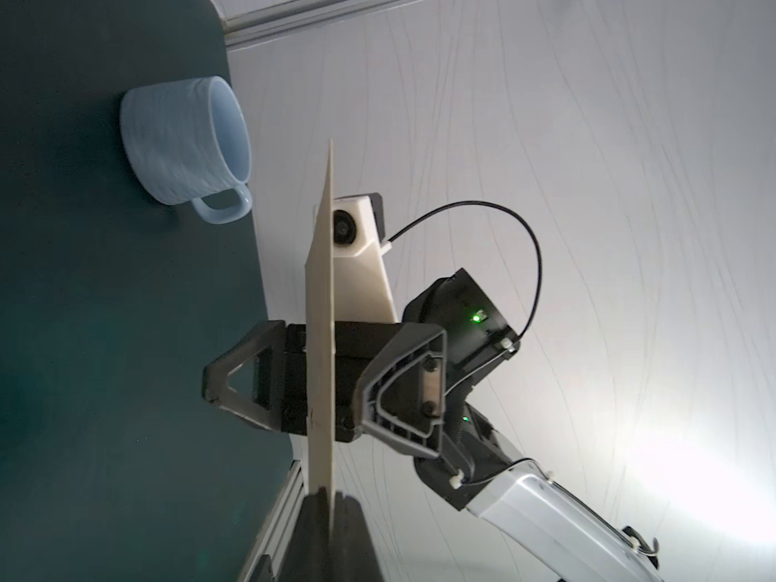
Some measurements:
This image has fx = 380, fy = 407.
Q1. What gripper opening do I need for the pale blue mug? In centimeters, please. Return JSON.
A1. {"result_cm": 11.7}

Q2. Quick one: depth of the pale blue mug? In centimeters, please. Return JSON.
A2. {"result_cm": 31.7}

